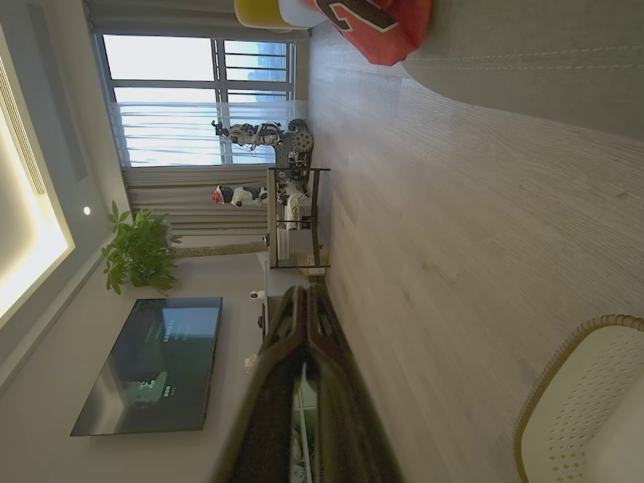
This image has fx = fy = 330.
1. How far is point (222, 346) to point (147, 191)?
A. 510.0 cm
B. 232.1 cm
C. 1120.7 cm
B. 232.1 cm
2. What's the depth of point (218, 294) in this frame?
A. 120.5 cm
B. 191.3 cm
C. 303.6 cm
C. 303.6 cm
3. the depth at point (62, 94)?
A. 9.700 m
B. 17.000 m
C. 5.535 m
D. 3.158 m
D. 3.158 m
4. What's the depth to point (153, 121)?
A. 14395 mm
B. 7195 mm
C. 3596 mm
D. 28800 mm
C. 3596 mm
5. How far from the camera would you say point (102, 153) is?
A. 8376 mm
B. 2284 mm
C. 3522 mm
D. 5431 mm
C. 3522 mm
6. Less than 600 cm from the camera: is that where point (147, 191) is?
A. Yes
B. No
A. Yes
